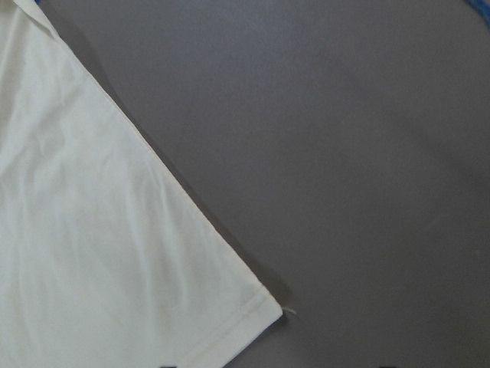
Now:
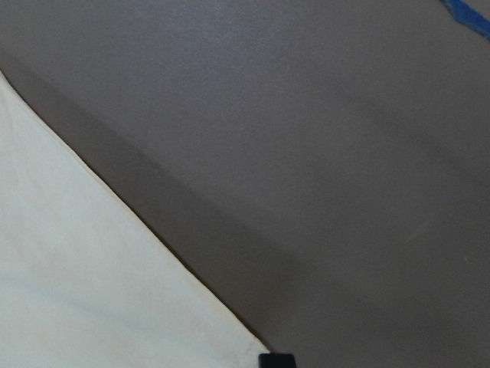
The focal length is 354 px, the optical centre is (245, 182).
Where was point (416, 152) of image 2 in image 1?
[440, 151]
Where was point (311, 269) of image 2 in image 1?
[330, 248]
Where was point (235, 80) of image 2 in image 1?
[277, 69]
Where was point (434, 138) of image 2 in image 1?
[458, 139]
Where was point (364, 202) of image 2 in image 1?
[385, 192]
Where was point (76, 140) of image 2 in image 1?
[126, 112]
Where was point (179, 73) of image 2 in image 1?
[226, 60]
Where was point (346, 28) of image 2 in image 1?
[386, 31]
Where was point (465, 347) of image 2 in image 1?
[467, 335]
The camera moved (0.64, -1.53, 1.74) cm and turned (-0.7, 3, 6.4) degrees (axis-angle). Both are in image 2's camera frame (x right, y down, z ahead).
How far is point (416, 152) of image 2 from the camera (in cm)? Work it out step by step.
Same point in image 1: (440, 151)
Lens distortion: small
Corrected for the turn = (440, 151) rotated by (0.7, -3, -6.4) degrees = (412, 128)
Disparity in y = 128 − 152 = -24 px
Pixels from centre = 128 − 182 = -54 px
Depth = (focal length × move down − pixels from centre × move ahead) / disparity = (354 × (-1.53) − (-54) × 1.74) / (-24) = (-541.62 − (-93.96)) / (-24) = -447.66 / (-24) = 18.7 cm
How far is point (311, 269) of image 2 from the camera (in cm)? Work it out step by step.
Same point in image 1: (330, 248)
Lens distortion: small
Corrected for the turn = (330, 248) rotated by (0.7, -3, -6.4) degrees = (317, 234)
Disparity in y = 234 − 269 = -35 px
Pixels from centre = 234 − 182 = 52 px
Depth = (focal length × move down − pixels from centre × move ahead) / disparity = (354 × (-1.53) − 52 × 1.74) / (-35) = (-541.62 − 90.48) / (-35) = -632.1 / (-35) = 18.1 cm
